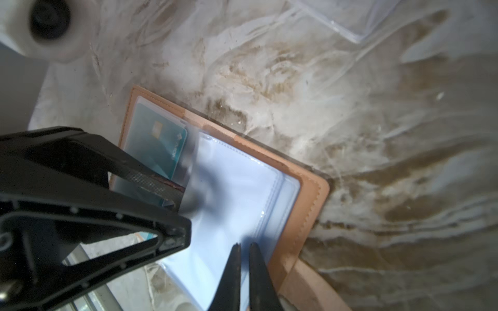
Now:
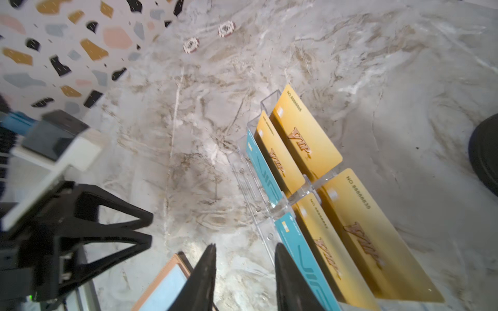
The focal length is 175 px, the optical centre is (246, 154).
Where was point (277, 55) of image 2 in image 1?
out of view
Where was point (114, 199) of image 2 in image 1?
moved
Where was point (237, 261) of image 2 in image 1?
[214, 47]
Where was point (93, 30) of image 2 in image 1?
out of view
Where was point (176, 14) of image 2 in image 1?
out of view
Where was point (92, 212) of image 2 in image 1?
moved
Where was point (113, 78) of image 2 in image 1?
out of view
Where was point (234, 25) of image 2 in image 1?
out of view
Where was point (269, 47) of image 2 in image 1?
out of view
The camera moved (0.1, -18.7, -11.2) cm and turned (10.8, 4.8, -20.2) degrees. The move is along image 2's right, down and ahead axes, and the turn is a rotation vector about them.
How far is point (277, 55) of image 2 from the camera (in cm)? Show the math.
In image 1: out of view, so can't triangulate
Depth ≈ 32.4 cm
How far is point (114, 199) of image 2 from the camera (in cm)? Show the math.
In image 1: it moved, so can't triangulate
Depth ≈ 20.9 cm
